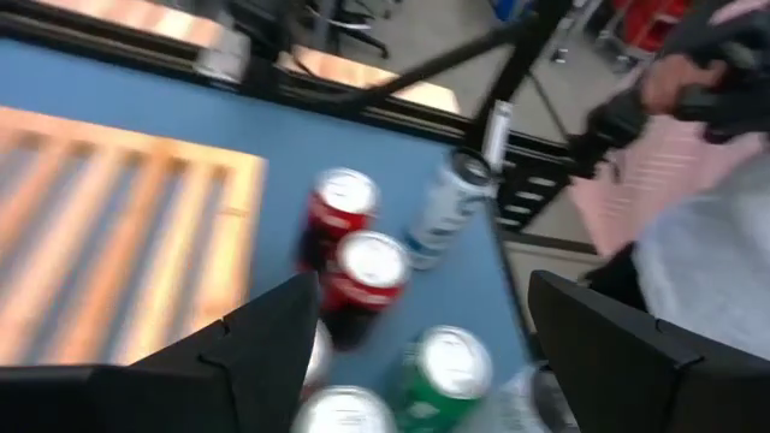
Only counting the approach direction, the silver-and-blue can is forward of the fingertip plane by 27.6 cm.
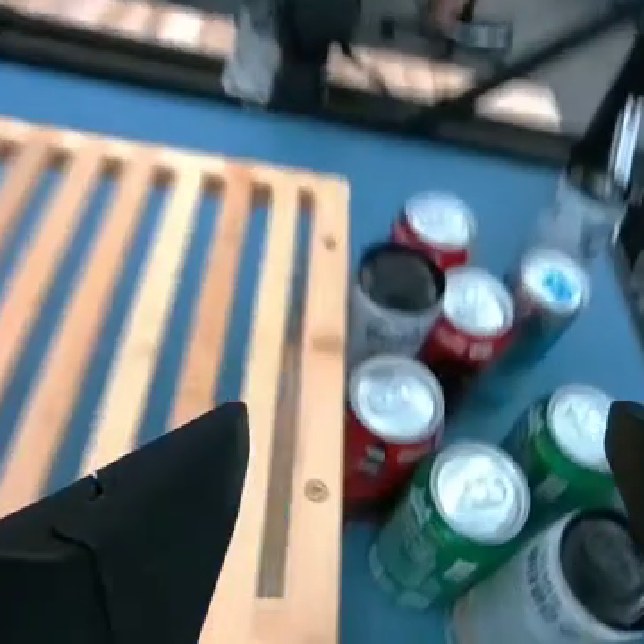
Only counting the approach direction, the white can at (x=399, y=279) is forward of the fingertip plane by 23.3 cm.
